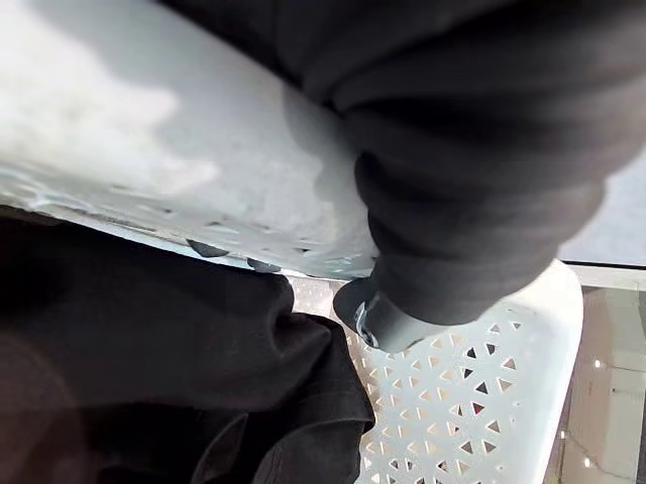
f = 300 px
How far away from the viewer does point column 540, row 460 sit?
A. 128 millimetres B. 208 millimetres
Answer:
A
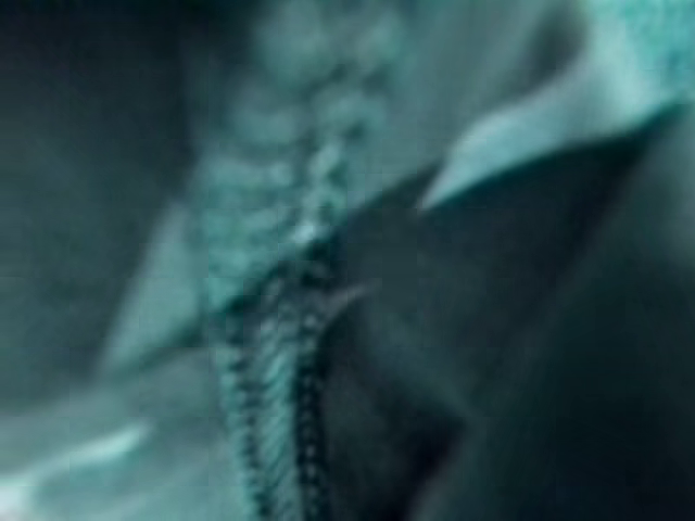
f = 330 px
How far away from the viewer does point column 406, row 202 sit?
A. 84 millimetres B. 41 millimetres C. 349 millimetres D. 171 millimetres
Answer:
A
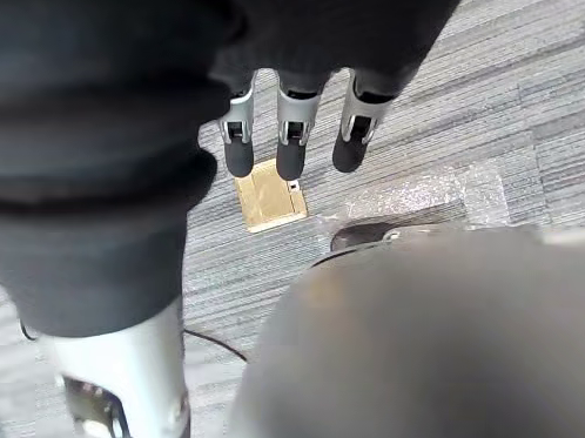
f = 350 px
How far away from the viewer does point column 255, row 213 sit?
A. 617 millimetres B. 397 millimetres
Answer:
A
